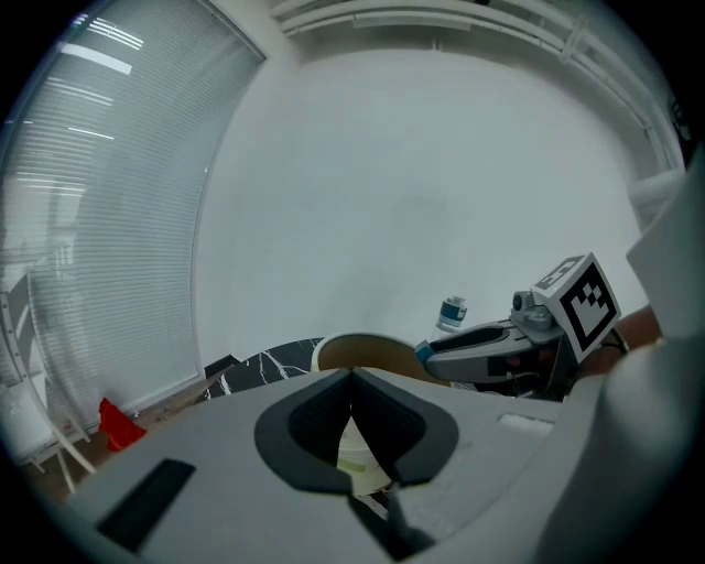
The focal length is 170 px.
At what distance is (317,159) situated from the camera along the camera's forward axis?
2.549 ft

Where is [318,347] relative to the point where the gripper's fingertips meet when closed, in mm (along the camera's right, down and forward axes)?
(-52, 32, 96)

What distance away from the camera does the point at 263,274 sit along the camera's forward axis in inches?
36.43

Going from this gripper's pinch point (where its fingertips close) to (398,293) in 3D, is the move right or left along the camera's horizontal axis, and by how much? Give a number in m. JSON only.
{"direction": "right", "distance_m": 0.196}

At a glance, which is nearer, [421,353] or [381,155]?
[421,353]

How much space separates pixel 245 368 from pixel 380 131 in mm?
1116

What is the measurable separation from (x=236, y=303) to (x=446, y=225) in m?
1.327

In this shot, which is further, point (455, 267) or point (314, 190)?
point (314, 190)

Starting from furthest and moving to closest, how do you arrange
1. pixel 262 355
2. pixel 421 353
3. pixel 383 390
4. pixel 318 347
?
pixel 262 355 > pixel 318 347 > pixel 421 353 > pixel 383 390

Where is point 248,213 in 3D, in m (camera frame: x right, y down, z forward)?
(-0.672, -0.447, 0.929)

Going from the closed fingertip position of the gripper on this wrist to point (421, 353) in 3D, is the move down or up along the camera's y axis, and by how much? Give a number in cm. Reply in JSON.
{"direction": "down", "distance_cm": 2.3}

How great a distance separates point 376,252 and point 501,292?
1.959ft

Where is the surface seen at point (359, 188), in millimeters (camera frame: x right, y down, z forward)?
(34, -445, 731)

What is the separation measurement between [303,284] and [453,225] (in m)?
0.771

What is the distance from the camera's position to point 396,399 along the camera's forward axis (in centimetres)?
6.6

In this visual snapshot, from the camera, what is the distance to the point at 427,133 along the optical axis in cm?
61.3

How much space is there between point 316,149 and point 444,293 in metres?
1.000

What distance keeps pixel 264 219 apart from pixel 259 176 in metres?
0.318

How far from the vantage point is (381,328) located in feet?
2.470

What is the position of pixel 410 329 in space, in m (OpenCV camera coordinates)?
(0.263, 0.217, 0.718)

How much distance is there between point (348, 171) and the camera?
0.738 metres

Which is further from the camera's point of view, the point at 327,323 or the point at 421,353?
the point at 327,323

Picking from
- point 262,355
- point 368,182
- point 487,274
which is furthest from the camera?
point 368,182

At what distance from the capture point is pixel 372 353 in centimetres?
27.6

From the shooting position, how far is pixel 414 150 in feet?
2.108

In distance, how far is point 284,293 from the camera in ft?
2.924

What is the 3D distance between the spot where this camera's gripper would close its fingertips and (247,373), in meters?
0.370
